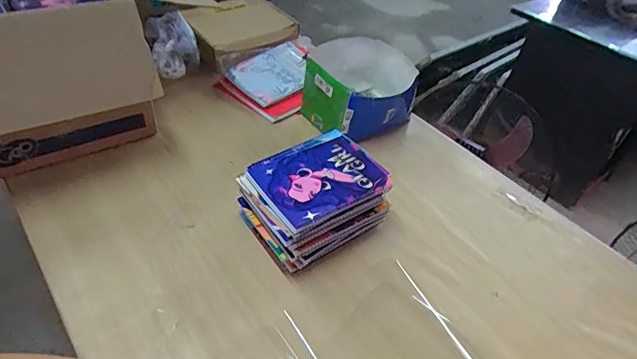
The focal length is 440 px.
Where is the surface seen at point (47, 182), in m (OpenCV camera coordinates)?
(-0.574, 0.006, 0.921)

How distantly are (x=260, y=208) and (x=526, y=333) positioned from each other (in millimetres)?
469

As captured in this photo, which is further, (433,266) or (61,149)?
(61,149)

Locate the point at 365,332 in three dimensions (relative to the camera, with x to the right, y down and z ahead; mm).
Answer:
(73, 237, 675)

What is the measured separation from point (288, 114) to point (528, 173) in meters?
2.008

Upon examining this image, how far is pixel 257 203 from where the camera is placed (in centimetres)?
71.0

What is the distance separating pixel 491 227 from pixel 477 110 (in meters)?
2.109

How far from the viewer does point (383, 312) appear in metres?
0.697

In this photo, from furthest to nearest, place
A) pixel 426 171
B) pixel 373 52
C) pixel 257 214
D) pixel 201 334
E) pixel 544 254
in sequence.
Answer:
pixel 373 52
pixel 426 171
pixel 544 254
pixel 257 214
pixel 201 334

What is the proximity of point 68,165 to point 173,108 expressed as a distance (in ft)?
0.828

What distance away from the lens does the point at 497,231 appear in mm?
834

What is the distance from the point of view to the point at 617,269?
31.28 inches

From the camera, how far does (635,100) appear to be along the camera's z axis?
7.170 ft

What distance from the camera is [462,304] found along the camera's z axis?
717 millimetres

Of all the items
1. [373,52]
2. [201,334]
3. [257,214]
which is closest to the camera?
[201,334]

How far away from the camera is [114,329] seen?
0.646 meters

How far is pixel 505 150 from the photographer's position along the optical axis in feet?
3.948

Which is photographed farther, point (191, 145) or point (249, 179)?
point (191, 145)

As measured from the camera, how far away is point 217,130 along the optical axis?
104.0 cm

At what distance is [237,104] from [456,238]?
61.4 cm

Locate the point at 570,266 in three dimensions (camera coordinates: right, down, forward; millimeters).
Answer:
(455, 156, 786)

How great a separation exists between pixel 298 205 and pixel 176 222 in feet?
0.900

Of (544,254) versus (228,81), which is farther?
(228,81)
